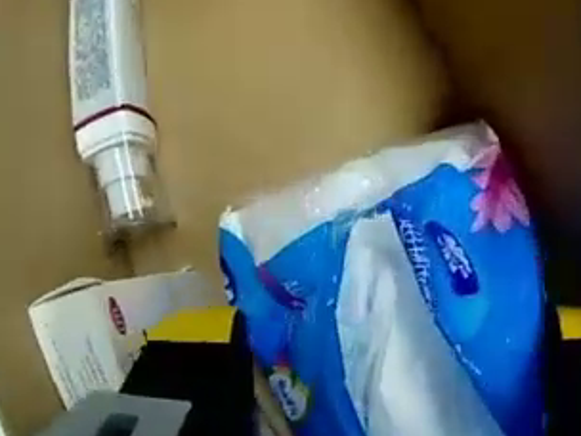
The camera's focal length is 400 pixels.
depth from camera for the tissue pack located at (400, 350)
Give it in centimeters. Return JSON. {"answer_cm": 7.4}
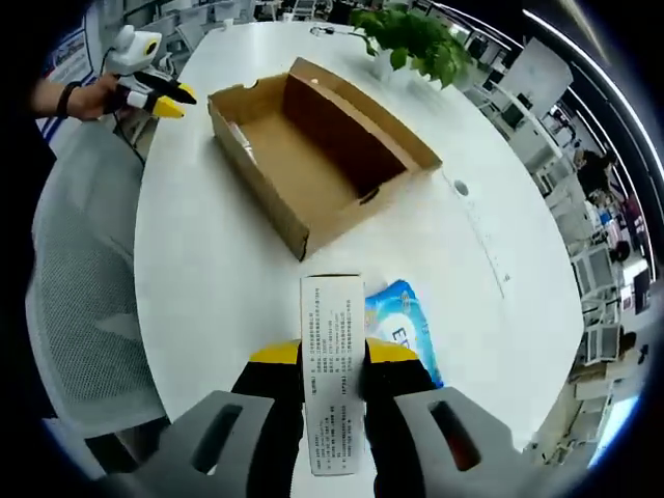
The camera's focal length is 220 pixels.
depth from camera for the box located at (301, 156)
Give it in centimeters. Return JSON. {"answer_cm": 33.1}
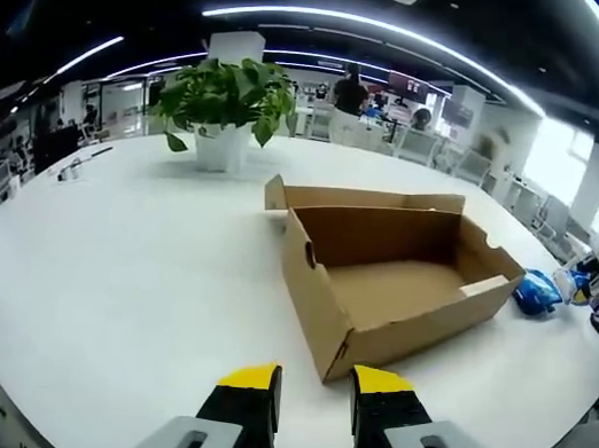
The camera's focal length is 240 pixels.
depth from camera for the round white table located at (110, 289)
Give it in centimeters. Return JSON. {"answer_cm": 22.5}
